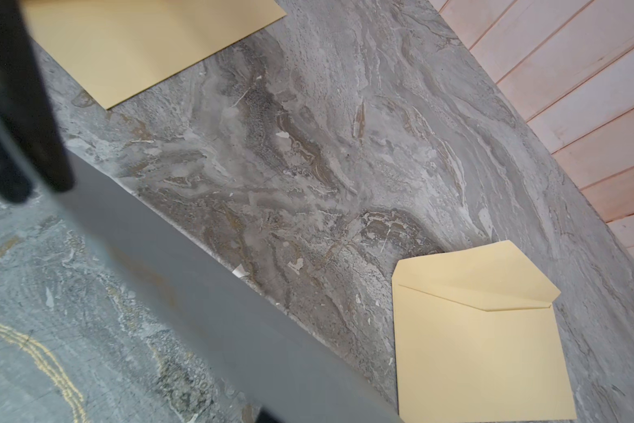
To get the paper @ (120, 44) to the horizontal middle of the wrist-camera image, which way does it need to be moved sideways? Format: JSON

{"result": "right"}

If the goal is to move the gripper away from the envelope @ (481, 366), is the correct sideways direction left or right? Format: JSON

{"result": "left"}

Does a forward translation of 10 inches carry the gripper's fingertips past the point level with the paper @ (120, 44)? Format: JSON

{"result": true}

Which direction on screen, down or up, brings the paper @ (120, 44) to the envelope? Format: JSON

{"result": "down"}

